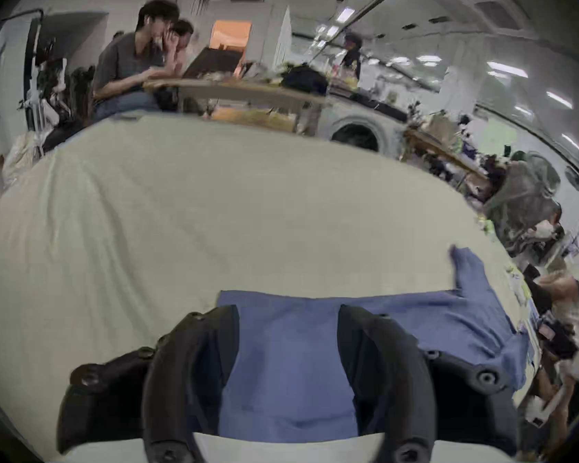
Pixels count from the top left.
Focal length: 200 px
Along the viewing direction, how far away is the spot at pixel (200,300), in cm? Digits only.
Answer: 20.0
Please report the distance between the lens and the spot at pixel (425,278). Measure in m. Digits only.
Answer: 0.315
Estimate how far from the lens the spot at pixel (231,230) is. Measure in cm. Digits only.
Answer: 29.0
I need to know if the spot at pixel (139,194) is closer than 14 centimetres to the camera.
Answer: nope
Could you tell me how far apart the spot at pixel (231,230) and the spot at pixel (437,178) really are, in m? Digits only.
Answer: 1.263
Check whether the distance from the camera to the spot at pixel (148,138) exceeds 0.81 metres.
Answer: nope
